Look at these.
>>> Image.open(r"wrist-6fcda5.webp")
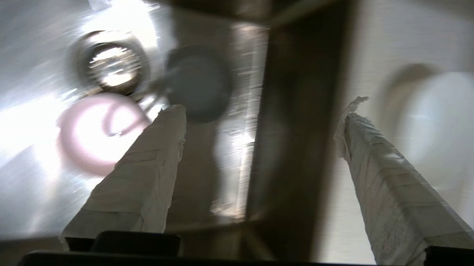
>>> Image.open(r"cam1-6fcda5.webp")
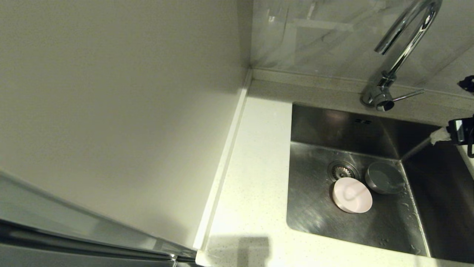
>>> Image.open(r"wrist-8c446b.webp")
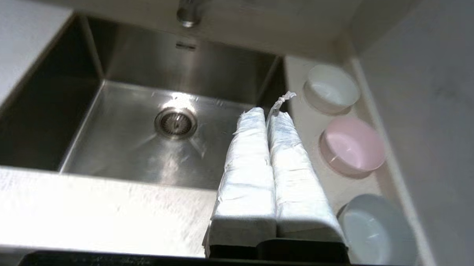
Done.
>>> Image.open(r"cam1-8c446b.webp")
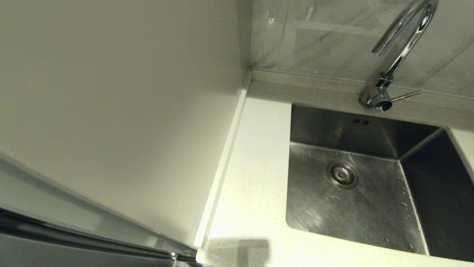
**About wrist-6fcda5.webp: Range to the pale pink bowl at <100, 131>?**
The distance from the camera to the pale pink bowl at <100, 131> comes out to 374 mm.

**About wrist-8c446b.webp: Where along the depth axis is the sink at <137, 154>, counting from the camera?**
The z-distance from the camera to the sink at <137, 154> is 639 mm.

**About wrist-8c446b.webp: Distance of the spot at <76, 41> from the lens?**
The camera is separated from the spot at <76, 41> by 584 mm.

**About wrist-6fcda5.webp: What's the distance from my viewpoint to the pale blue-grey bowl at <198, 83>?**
The depth at the pale blue-grey bowl at <198, 83> is 409 mm.

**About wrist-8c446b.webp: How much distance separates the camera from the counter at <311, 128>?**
The photo places the counter at <311, 128> at a depth of 529 mm.

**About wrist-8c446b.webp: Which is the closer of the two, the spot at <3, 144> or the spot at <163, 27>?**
Depth-wise, of the spot at <3, 144> and the spot at <163, 27>, the nearer is the spot at <3, 144>.

